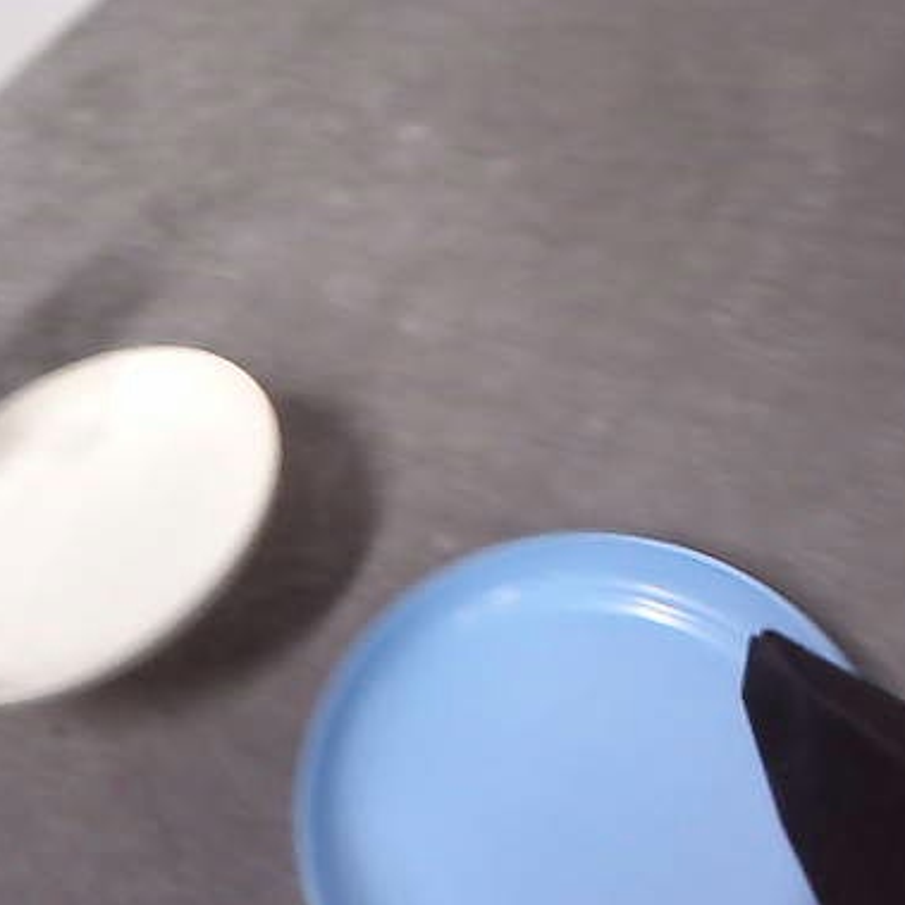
what's the in-plane offset to the blue plate at pixel (x=533, y=796) from the tool tip's line
It needs 6.7 centimeters to the right and 20.2 centimeters down.
Find the left/right offset of the white plate at pixel (x=115, y=497) relative to the tips of the gripper.
It's 11.4 centimeters to the left.
How far forward is the white plate at pixel (x=115, y=497), measured from the fingertips along where the gripper points?
Around 37.0 centimeters forward.
Along the direction of approach, how far does the blue plate at pixel (x=533, y=796) lie ahead of the tips?
I'd say 21.2 centimeters.
